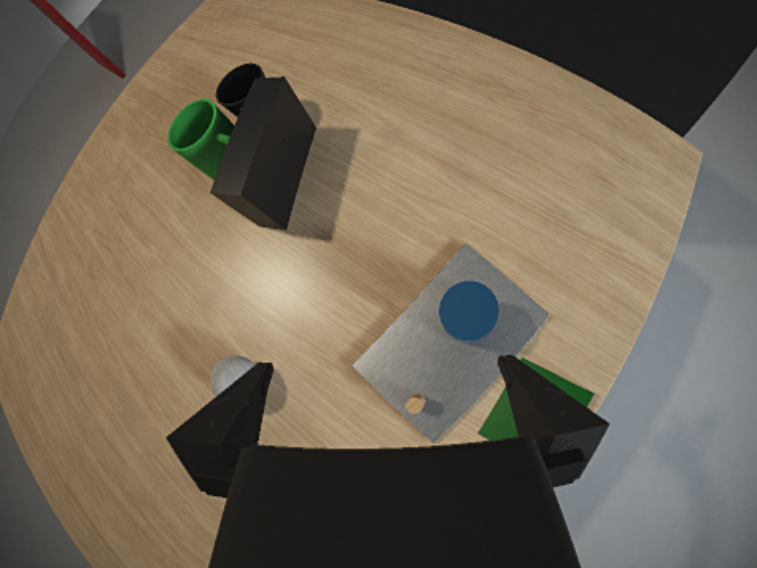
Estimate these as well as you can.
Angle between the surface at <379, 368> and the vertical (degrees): 90°
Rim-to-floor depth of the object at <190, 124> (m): 0.083 m
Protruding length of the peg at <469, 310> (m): 0.067 m
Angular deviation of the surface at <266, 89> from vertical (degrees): 90°
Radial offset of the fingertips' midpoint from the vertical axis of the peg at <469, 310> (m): 0.054 m
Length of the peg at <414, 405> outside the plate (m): 0.029 m
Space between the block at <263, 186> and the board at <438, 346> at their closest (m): 0.164 m
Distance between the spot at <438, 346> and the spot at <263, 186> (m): 0.233 m
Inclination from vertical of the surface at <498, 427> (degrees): 76°
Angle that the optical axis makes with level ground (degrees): 74°
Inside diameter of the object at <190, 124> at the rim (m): 0.067 m
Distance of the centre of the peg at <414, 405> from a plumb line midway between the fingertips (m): 0.044 m
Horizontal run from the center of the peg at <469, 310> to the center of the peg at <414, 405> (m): 0.094 m
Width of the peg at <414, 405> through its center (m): 0.015 m
